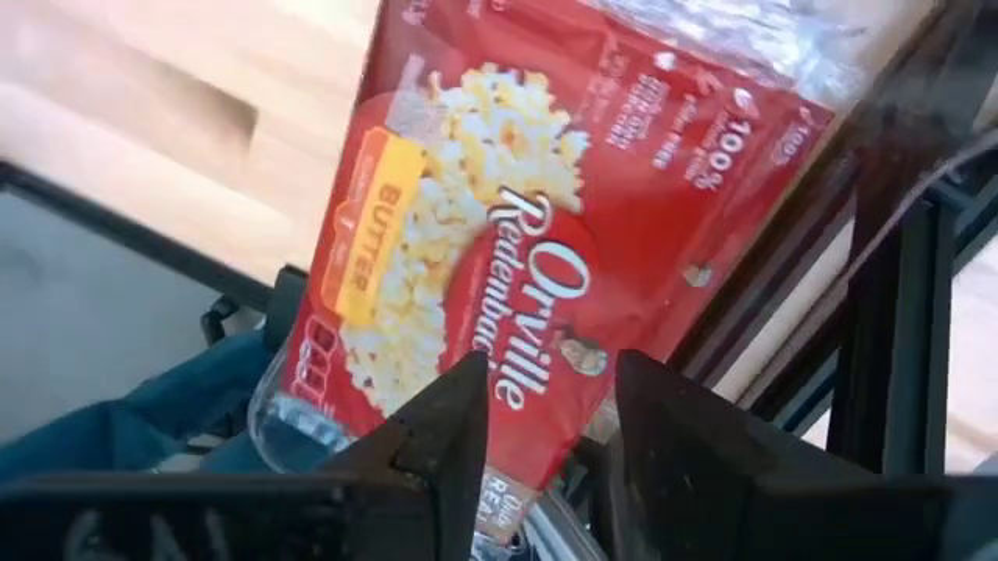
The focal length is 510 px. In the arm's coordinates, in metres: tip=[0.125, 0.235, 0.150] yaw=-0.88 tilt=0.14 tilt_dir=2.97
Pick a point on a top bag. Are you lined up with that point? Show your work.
Top bag: pixel (515, 248)
Where the gripper would land: (552, 288)
Error right in the image ≈ -0.011 m
Error up in the image ≈ 0.010 m
Image right, in the arm's axes = (cos(yaw), sin(yaw)) = (cos(-0.88), sin(-0.88)) = (0.637, -0.771)
Image up, in the arm's axes = (-sin(yaw), cos(yaw)) = (0.771, 0.637)
Move = error right · image right + error up · image up = -0.011 · (0.637, -0.771) + 0.010 · (0.771, 0.637) = (0.001, 0.015) m
Target = tip + move = (0.125, 0.235) + (0.001, 0.015) = (0.126, 0.250) m
Length of the move = √(0.001² + 0.015²) = 0.015 m
Lined up (within 0.02 m)? 0.015 < 0.02, so yes
